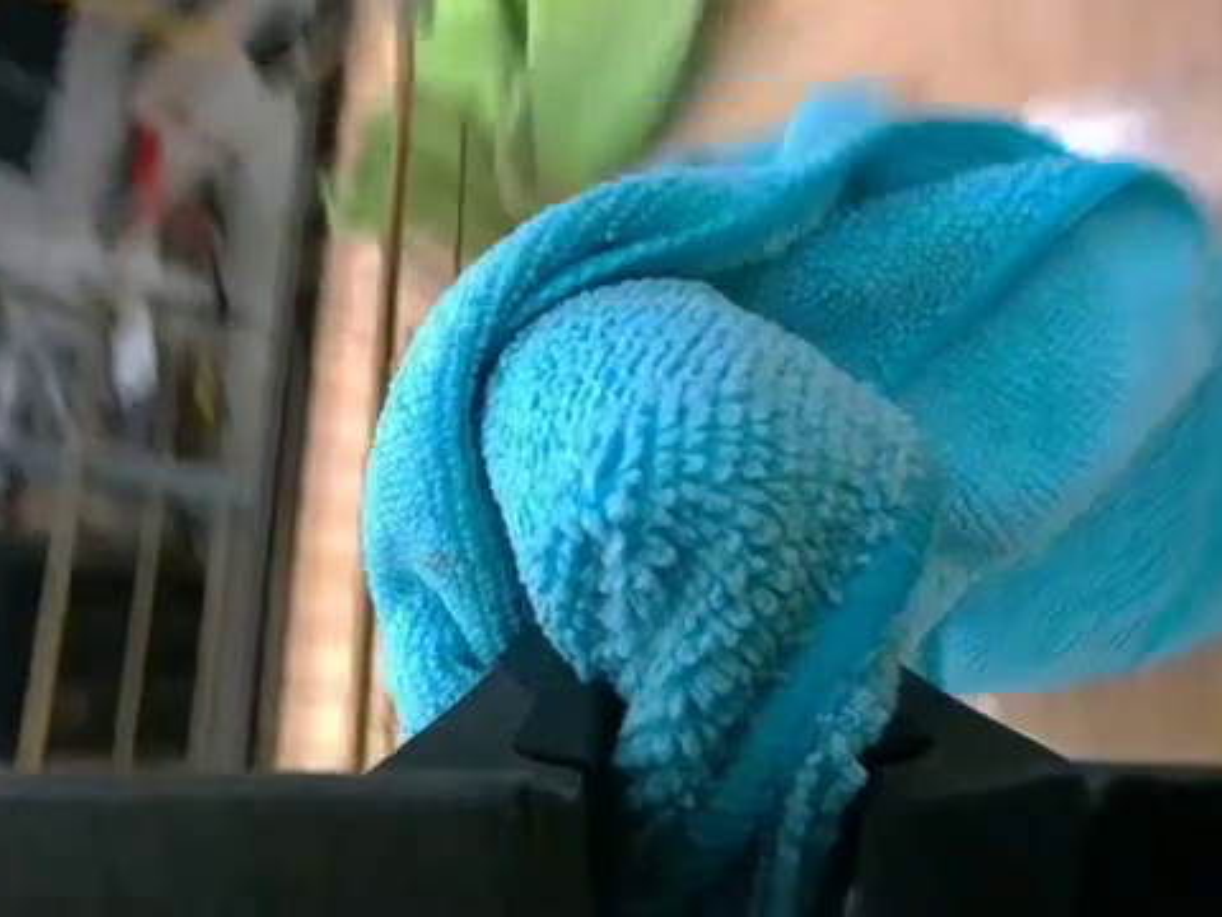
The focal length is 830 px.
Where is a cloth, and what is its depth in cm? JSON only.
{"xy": [548, 75], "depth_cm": 32.7}
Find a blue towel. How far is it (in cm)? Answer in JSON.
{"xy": [831, 429], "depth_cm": 7.3}
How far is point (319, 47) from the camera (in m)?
0.52
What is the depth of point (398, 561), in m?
0.10
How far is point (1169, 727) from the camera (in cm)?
19.0
